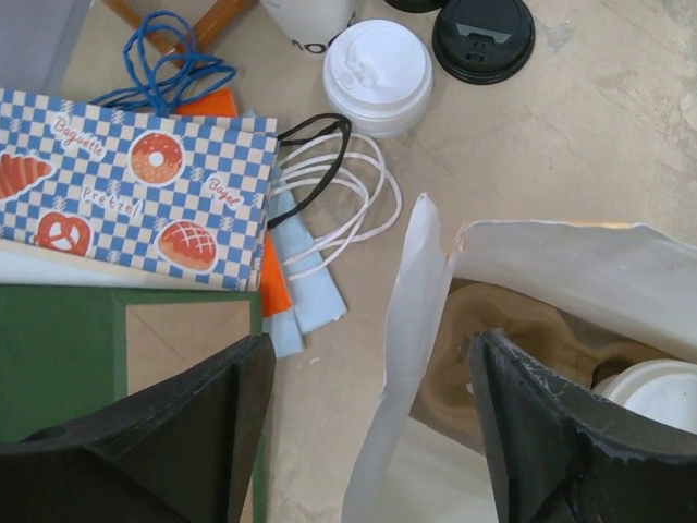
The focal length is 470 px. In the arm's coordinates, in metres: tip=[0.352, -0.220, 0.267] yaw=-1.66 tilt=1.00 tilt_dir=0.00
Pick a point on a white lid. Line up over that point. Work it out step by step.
White lid: at (674, 391)
Where the gripper would land: (428, 344)
Offset right in the picture ≈ 0.141 m
Offset up in the picture ≈ -0.025 m
Picture right, in the arm's axes = (cos(yaw), sin(yaw)) = (cos(-1.66), sin(-1.66)) = (-0.089, -0.996)
Picture up, in the arm's axes = (-sin(yaw), cos(yaw)) = (0.996, -0.089)
Move = offset right * picture right + offset up * picture up = 0.141 * (-0.089, -0.996) + (-0.025) * (0.996, -0.089) = (-0.037, -0.138) m
Goal = tip + move = (0.352, -0.220) + (-0.037, -0.138) = (0.315, -0.358) m
Distance to move = sqrt((-0.037)^2 + (-0.138)^2) = 0.143 m
Lined up before moving (within 0.02 m)? 0.143 >= 0.02, so no
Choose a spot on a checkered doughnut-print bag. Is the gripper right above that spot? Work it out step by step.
Checkered doughnut-print bag: at (113, 185)
Where the gripper would land: (428, 344)
Offset right in the picture ≈ -0.260 m
Offset up in the picture ≈ 0.131 m
Picture right, in the arm's axes = (cos(yaw), sin(yaw)) = (cos(-1.66), sin(-1.66)) = (-0.089, -0.996)
Picture up, in the arm's axes = (-sin(yaw), cos(yaw)) = (0.996, -0.089)
Move = offset right * picture right + offset up * picture up = -0.260 * (-0.089, -0.996) + 0.131 * (0.996, -0.089) = (0.154, 0.247) m
Goal = tip + move = (0.352, -0.220) + (0.154, 0.247) = (0.506, 0.027) m
Distance to move = sqrt(0.154^2 + 0.247^2) = 0.291 m
Lined up (within 0.02 m)? 0.291 >= 0.02, so no
